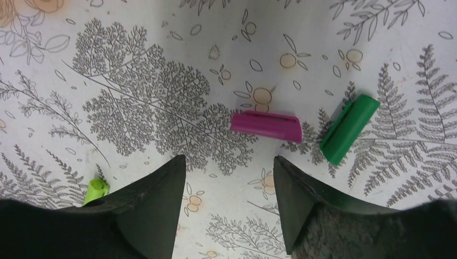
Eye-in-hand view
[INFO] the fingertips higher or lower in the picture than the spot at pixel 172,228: Higher
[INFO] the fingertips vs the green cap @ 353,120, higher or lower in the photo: Lower
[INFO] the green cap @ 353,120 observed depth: 0.13 meters
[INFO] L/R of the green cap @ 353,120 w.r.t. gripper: Right
